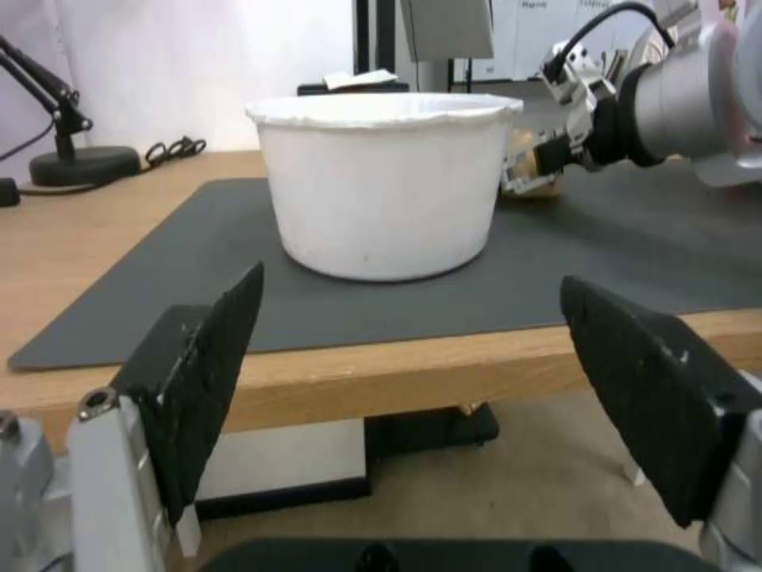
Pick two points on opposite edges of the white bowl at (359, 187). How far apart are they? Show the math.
Real size ≈ 18.3 cm
Edges: (270, 187), (497, 187)
Apparent size = 497 - 270 = 227 px
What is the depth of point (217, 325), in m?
0.101
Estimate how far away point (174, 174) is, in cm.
63.3
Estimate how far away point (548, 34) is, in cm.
276.6
